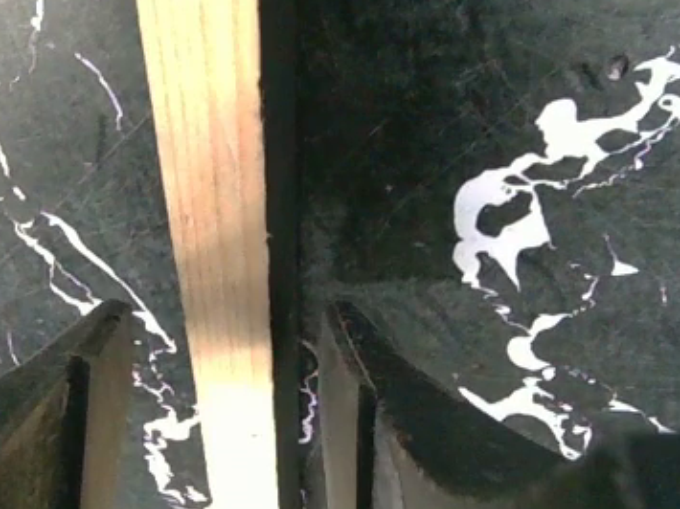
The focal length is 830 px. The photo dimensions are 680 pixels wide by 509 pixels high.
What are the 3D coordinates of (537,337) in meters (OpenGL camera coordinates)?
(0.037, -0.016, -0.162)

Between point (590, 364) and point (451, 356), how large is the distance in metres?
0.026

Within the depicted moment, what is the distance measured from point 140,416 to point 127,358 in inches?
2.65

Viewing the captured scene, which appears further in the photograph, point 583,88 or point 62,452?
point 583,88

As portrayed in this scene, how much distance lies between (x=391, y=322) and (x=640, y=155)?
58mm

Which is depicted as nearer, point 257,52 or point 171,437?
point 257,52

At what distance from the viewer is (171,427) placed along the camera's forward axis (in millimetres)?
210

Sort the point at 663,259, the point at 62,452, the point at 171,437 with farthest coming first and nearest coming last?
the point at 171,437 > the point at 663,259 > the point at 62,452

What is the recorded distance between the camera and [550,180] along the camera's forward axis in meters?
0.136

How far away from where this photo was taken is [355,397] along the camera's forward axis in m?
0.101

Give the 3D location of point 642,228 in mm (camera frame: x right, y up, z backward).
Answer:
(49, 4, -139)

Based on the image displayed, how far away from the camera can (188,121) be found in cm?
11.2

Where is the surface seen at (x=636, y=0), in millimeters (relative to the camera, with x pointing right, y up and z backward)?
(39, 34, -112)

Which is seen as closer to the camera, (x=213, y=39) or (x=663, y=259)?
(x=213, y=39)

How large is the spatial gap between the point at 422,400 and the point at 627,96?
0.057 meters

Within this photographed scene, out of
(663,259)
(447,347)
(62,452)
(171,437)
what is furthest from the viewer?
(171,437)

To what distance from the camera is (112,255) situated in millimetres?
167

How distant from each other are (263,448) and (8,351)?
7.7 centimetres

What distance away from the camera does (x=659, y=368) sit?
16.2 cm

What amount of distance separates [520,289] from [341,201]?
36mm

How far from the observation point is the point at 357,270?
0.158 metres

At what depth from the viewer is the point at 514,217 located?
14.2 cm

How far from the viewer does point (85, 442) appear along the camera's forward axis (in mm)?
110
